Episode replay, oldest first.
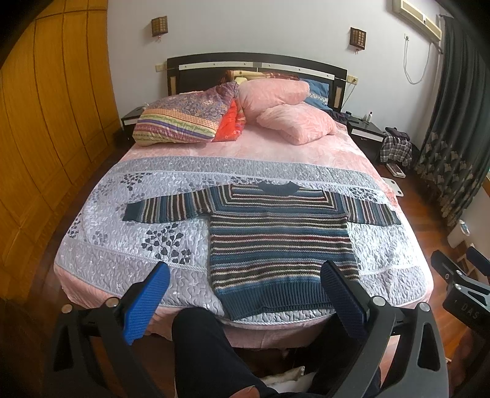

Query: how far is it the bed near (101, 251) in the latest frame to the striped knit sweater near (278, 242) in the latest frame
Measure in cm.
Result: 67 cm.
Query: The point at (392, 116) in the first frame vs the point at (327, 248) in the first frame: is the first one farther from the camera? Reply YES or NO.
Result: YES.
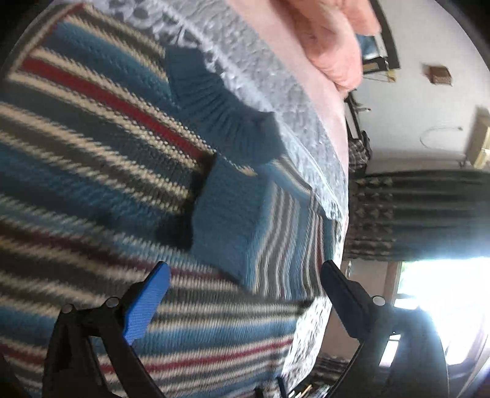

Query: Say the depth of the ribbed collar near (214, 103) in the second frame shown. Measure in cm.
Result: 16 cm.
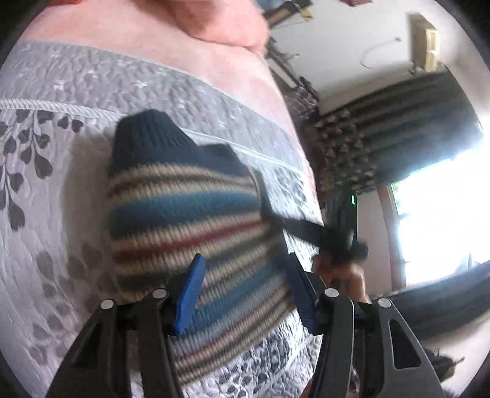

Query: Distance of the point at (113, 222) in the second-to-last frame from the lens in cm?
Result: 10 cm.
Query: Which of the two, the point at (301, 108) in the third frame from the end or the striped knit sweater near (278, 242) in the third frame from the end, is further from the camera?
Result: The point at (301, 108) in the third frame from the end.
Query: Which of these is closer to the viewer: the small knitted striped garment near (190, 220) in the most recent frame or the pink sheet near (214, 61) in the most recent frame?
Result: The small knitted striped garment.
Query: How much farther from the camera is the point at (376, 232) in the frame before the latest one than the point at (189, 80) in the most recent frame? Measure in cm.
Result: 154 cm.
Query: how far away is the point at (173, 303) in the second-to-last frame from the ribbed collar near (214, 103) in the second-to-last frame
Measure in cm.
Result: 18 cm.
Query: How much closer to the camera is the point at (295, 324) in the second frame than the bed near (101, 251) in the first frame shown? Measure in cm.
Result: 25 cm.
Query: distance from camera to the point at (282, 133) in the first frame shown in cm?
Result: 114 cm.
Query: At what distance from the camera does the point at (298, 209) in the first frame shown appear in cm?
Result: 74 cm.
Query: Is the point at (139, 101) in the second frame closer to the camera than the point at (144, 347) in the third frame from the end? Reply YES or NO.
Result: YES.
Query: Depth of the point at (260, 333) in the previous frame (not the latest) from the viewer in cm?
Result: 22 cm.
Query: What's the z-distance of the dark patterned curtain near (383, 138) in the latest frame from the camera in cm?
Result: 166 cm.
